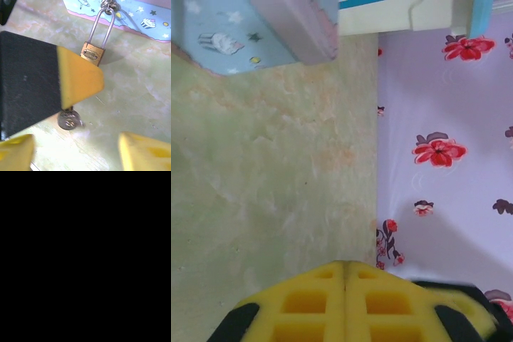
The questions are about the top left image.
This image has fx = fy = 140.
- wrist-cam fingertip alignment to the tin at (145, 16): 0.079 metres to the right, 0.077 metres up
- tool tip to the tin at (145, 16) along axis: 0.107 metres
